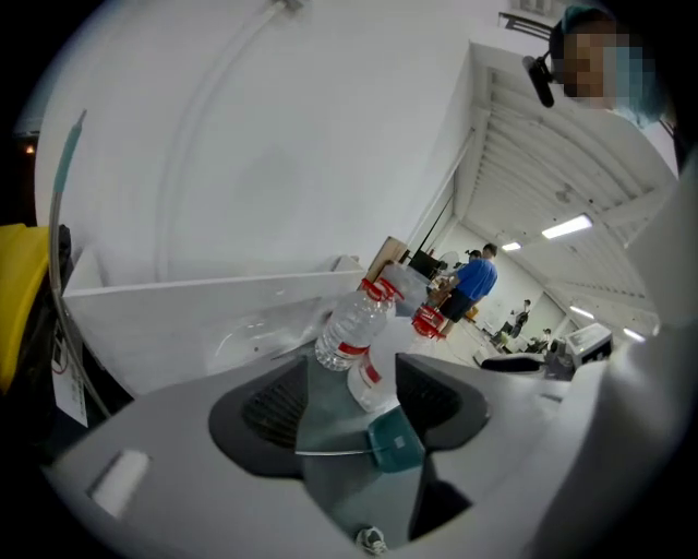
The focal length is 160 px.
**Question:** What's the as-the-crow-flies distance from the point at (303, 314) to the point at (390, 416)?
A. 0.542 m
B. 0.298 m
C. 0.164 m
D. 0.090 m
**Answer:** A

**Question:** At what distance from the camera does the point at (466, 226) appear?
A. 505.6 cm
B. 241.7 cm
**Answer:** A

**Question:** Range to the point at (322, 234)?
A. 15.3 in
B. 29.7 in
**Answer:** B

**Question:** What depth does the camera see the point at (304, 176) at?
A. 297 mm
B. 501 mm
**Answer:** B

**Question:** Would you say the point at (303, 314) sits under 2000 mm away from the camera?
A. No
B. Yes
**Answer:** B

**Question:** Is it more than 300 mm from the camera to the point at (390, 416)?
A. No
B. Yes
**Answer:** B

